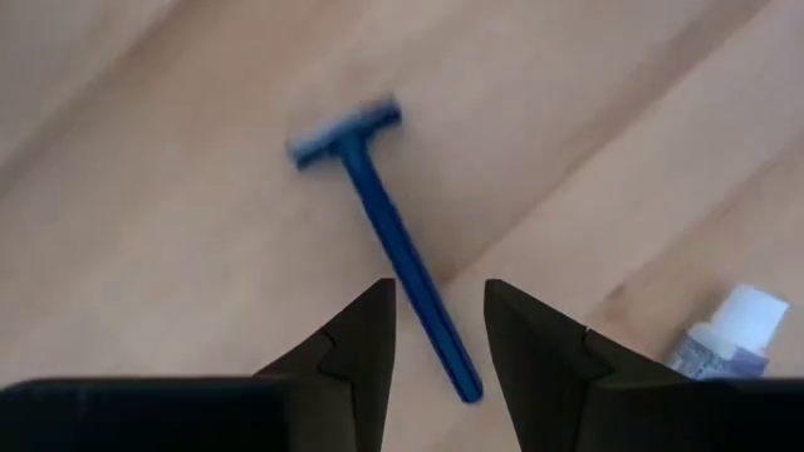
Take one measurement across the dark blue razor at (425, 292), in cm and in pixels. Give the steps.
Real span ≈ 11.4 cm
Opposite edges: (340, 122), (479, 400)
Span in pixels = sqrt((479 - 340)^2 + (400 - 122)^2) = 311 px
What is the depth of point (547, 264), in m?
0.15
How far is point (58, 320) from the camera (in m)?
0.15
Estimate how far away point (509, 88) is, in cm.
14.5
